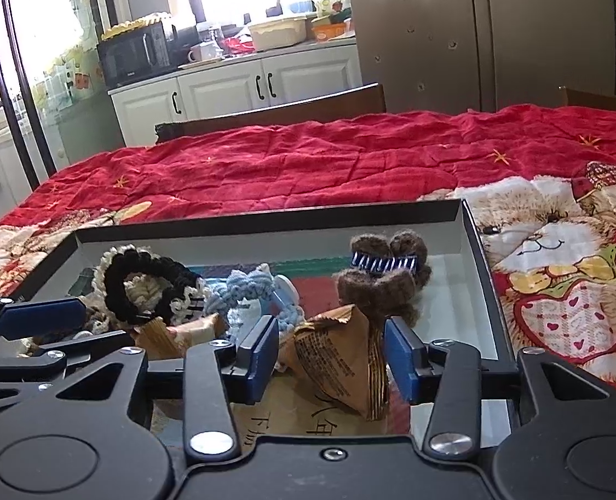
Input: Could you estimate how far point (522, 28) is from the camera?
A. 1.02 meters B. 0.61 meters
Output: A
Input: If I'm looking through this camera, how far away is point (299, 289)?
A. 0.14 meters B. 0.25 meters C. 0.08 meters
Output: B
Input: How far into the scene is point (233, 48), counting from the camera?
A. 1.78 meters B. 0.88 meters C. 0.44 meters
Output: A
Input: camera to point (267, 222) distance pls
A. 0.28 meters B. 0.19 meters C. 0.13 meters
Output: A
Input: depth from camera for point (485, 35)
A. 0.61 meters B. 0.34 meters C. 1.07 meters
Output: C
